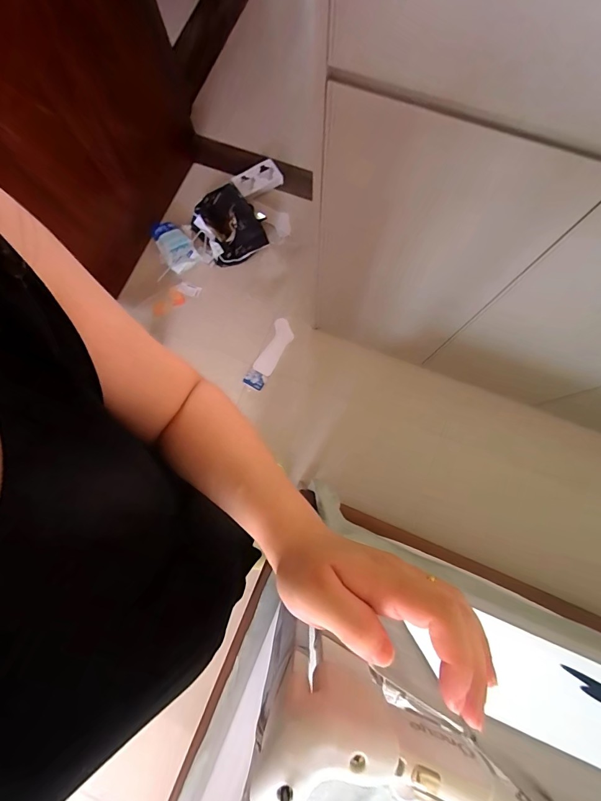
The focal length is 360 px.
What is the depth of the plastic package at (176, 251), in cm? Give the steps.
Edges: (161, 222), (187, 270)
Actual size ≈ 23.8 cm
Size in pixels = √((187 - 161)² + (270 - 222)²) = 55 px
Distance from the camera = focal length × actual size / size in pixels = 360 × 23.8 / 55 = 155.8 cm
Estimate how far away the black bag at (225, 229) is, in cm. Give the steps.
Edges: (205, 195), (250, 258)
Actual size ≈ 34.1 cm
Size in pixels = √((250 - 205)² + (258 - 195)²) = 77 px
Distance from the camera = focal length × actual size / size in pixels = 360 × 34.1 / 77 = 159.4 cm
